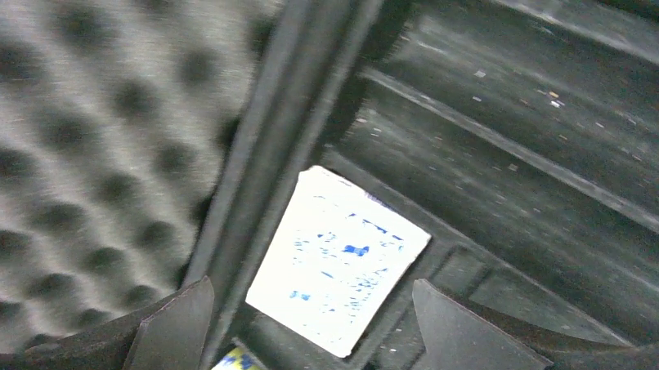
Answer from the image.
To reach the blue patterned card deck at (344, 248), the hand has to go right.
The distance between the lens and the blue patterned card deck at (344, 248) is 18.6 centimetres.
